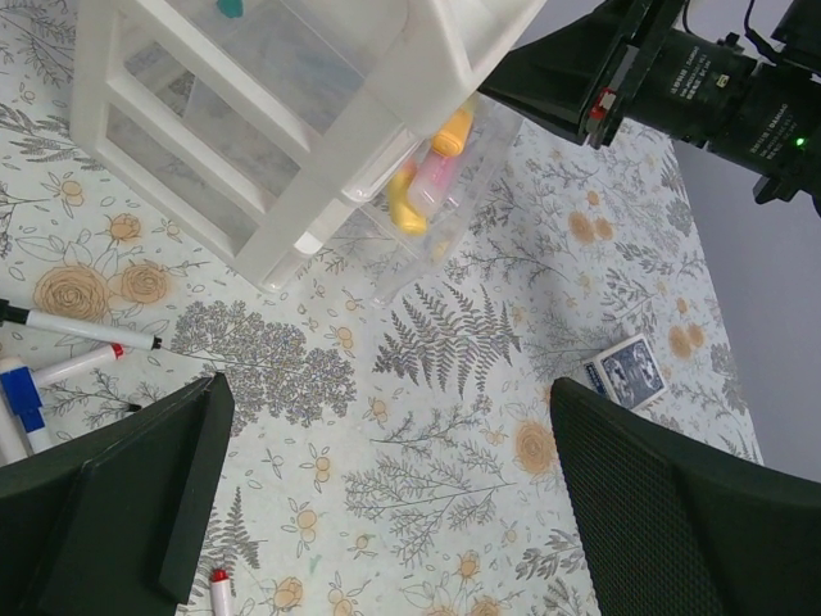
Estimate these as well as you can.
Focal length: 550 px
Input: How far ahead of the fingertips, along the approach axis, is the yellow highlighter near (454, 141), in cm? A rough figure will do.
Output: Approximately 24 centimetres.
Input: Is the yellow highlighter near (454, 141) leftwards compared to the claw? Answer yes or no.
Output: No.
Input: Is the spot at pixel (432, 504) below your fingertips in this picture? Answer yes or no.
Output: Yes.
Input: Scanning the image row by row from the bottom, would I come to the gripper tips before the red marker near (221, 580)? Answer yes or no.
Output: No.
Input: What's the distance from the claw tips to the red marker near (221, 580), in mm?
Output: Something like 230 millimetres.
